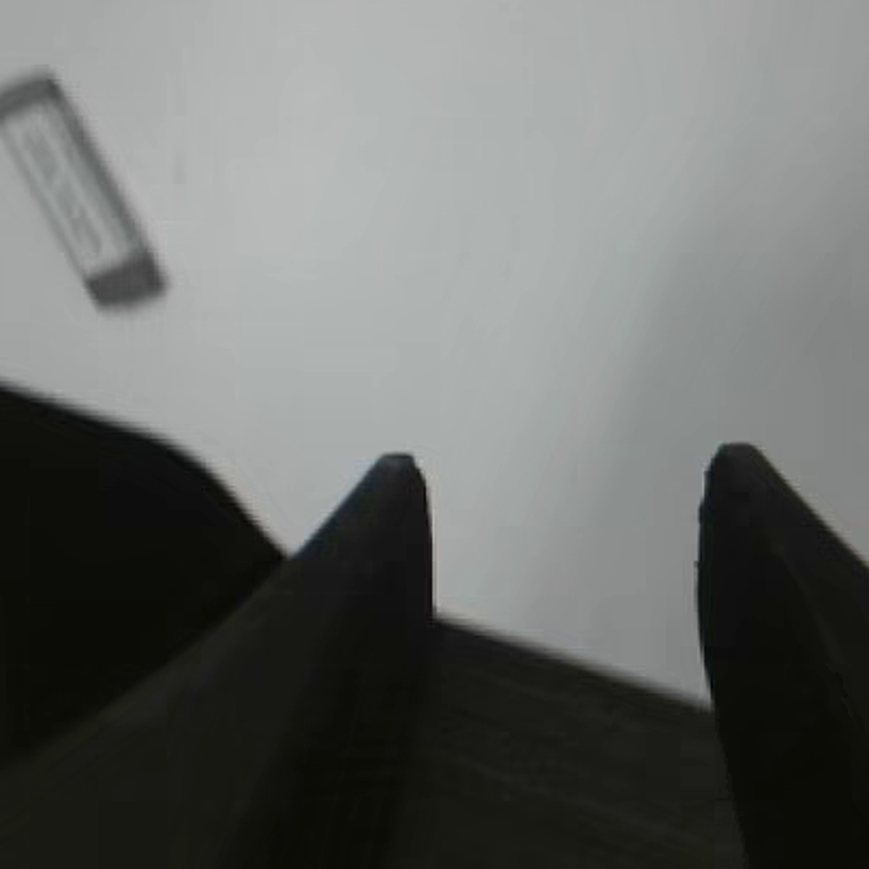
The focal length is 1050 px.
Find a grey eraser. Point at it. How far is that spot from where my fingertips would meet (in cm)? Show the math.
Where the fingertips would meet: at (574, 538), depth ≈ 12.1 cm
Grey eraser: at (80, 189), depth ≈ 25.1 cm
Ahead = object depth - fingertip depth = 25.1 - 12.1 = 13.0 cm
Right of the fingertips ≈ -11.8 cm
Down from the fingertips ≈ -5.6 cm
Straight-line distance = √(ahead² + right² + down²) = √(13.0² + (-11.8)² + (-5.6)²) = 18.4 cm
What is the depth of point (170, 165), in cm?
26.2
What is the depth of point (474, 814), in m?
0.302
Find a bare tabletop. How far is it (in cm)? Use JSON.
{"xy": [793, 123], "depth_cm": 27.0}
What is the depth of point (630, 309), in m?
0.275
